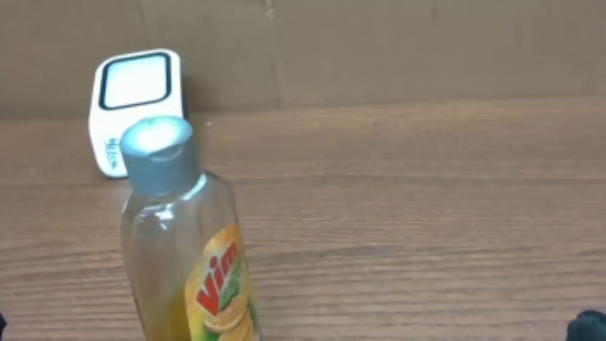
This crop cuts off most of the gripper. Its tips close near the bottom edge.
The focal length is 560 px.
> Teleop check — nudging the hand 20 cm forward, would it still be short of the bottle at (180, 229)? Yes or no?
No
> Before grasping the bottle at (180, 229), does the gripper need to go left? Yes or no?
Yes
